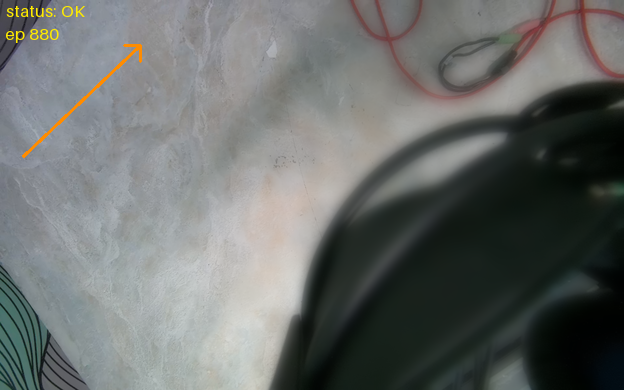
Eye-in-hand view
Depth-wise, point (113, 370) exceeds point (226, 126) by 46 mm.
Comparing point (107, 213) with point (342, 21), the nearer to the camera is point (342, 21).
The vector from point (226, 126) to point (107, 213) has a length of 232 mm.
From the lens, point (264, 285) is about 309 mm away.
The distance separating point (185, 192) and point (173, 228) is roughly 54 mm.
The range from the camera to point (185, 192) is 319 mm.
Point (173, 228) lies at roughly 325 mm from the camera.
